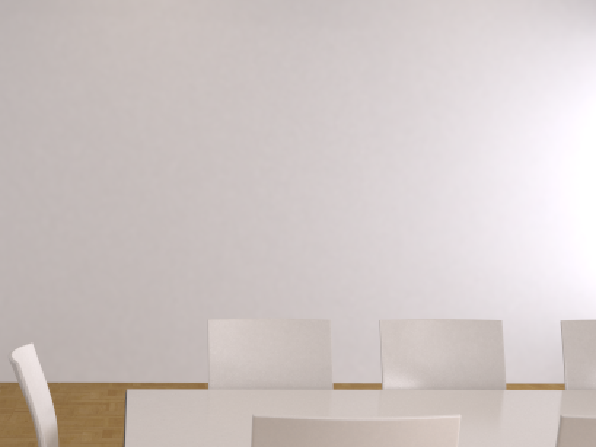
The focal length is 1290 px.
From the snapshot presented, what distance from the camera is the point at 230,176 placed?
930cm

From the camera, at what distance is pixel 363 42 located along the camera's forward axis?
939cm

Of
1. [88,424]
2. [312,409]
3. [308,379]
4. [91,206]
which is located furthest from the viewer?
[91,206]

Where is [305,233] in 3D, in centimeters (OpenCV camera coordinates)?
(5, 8, 938)

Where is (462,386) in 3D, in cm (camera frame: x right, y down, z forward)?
(62, 62, 500)

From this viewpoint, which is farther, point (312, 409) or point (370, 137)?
point (370, 137)

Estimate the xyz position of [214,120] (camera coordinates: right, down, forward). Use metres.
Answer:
(-0.60, -0.74, 9.28)

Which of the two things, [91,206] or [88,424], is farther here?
[91,206]

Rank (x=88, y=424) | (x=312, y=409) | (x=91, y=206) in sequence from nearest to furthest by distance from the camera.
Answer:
(x=312, y=409) → (x=88, y=424) → (x=91, y=206)

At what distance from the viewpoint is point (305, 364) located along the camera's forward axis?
4936 mm

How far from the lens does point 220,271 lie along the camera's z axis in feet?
30.6

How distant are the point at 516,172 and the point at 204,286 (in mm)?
2396

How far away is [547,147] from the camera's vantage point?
9.59 metres

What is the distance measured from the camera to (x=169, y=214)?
926 centimetres

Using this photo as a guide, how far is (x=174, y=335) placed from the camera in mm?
9289

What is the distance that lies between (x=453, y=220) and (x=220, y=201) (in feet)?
5.56

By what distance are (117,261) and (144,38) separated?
5.25 feet

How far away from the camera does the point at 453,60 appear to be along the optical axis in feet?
31.1

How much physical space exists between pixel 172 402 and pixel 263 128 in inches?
207

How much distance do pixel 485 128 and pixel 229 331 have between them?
4.98 m

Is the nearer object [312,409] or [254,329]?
[312,409]

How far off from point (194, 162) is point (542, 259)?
8.62ft

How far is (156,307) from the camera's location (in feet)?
30.4
